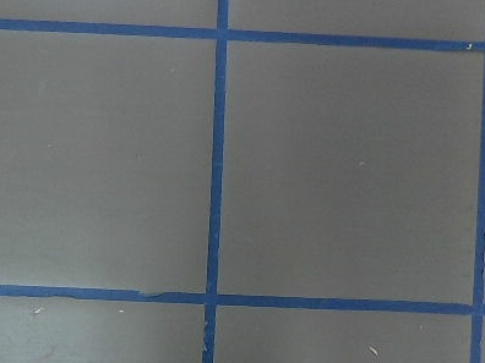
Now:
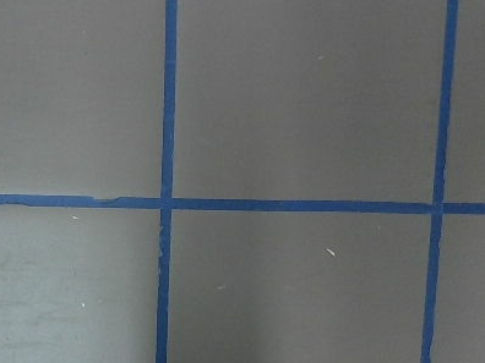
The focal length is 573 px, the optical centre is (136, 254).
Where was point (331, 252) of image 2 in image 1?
[373, 350]
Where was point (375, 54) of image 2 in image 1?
[414, 160]
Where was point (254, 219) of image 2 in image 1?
[297, 316]
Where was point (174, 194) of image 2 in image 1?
[219, 291]
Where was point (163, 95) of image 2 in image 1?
[210, 195]
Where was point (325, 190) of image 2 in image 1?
[366, 289]
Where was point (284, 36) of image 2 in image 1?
[327, 142]
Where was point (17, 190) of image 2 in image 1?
[66, 283]
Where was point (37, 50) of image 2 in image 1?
[90, 150]
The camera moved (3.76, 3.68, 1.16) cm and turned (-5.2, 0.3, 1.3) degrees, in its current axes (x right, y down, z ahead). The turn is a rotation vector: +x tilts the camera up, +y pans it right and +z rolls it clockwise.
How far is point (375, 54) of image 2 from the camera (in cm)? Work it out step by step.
In image 1: (414, 160)
Lens distortion: small
Without the rotation = (414, 160) rotated by (5.2, -0.3, -1.3) degrees = (413, 100)
Disparity in y = 100 - 54 = 46 px
Pixels from centre = 100 - 254 = -154 px
Depth = (focal length * move down - pixels from centre * move ahead) / disparity = (573 * 3.68 - (-154) * 1.16) / 46 = (2108.64 - (-178.64)) / 46 = 2287.28 / 46 = 49.7 cm
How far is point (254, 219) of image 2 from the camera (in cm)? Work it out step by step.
In image 1: (297, 316)
Lens distortion: small
Without the rotation = (297, 316) rotated by (5.2, -0.3, -1.3) degrees = (294, 260)
Disparity in y = 260 - 219 = 41 px
Pixels from centre = 260 - 254 = 6 px
Depth = (focal length * move down - pixels from centre * move ahead) / disparity = (573 * 3.68 - 6 * 1.16) / 41 = (2108.64 - 6.96) / 41 = 2101.68 / 41 = 51.3 cm
